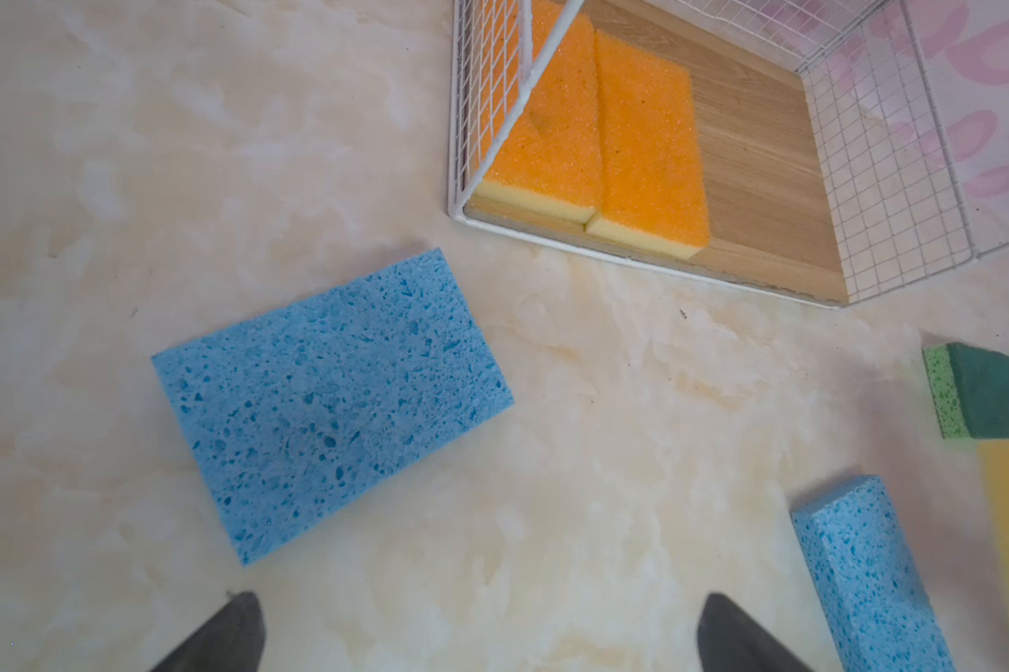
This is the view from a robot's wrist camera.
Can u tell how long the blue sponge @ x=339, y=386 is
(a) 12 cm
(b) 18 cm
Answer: (a) 12 cm
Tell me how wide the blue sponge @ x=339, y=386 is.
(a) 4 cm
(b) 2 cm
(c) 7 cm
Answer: (c) 7 cm
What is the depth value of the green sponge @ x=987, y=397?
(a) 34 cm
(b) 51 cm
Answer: (a) 34 cm
